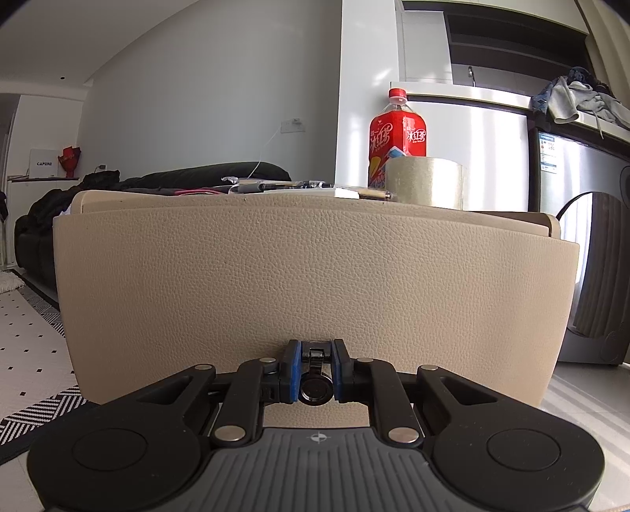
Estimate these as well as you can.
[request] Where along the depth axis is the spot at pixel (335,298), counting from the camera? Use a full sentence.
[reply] The spot at pixel (335,298) has a depth from the camera of 0.15m.
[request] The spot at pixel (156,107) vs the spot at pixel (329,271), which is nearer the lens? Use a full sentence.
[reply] For the spot at pixel (156,107) versus the spot at pixel (329,271), closer to the camera is the spot at pixel (329,271).
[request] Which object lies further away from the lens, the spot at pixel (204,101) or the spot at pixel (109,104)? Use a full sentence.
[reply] Given the spot at pixel (204,101) and the spot at pixel (109,104), the farther one from the lens is the spot at pixel (109,104).
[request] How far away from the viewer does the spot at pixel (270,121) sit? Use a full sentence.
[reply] The spot at pixel (270,121) lies at roughly 1.69m from the camera.
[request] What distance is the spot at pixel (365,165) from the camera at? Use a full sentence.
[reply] The estimated depth of the spot at pixel (365,165) from the camera is 1.08m.
